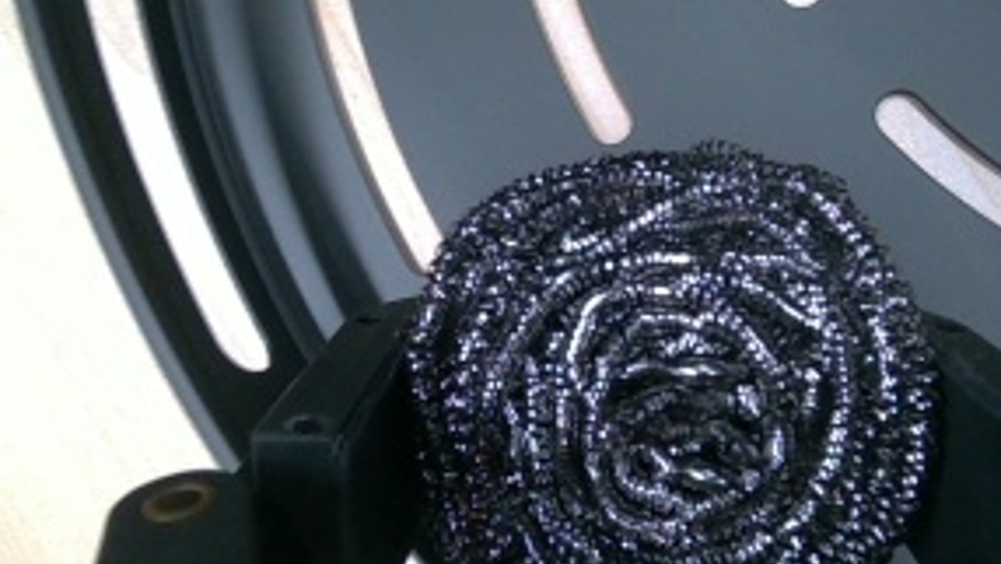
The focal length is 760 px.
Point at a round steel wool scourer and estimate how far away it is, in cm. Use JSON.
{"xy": [673, 362], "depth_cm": 7.1}
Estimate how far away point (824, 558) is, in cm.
7.2
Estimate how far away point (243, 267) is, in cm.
14.5
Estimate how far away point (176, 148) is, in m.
0.147
